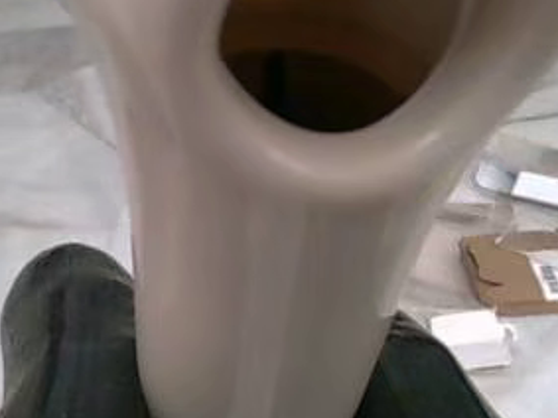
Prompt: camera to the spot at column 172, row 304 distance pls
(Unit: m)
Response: 0.061 m

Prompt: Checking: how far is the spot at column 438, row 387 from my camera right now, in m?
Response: 0.081 m

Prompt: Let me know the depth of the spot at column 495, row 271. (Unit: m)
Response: 1.127 m

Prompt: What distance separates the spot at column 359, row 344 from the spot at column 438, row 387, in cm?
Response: 1.9 cm

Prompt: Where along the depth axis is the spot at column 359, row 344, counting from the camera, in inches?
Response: 2.6 in

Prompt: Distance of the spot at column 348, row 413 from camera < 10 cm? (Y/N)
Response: Y

